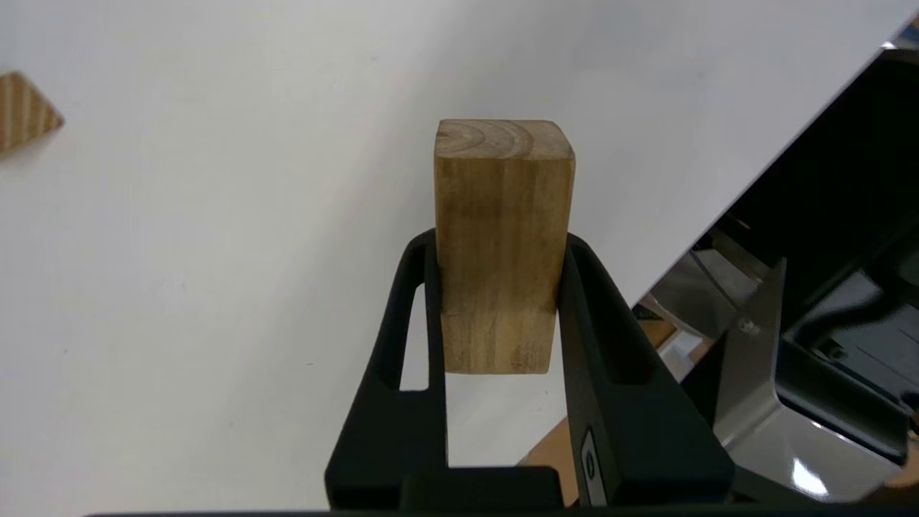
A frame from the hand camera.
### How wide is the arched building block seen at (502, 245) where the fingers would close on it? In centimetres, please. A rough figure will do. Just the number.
3

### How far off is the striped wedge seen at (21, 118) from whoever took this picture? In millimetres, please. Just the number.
202

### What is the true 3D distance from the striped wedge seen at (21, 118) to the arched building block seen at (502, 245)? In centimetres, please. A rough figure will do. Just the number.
23

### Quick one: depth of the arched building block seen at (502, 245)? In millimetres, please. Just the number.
102

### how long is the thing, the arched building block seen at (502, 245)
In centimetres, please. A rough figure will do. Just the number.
6

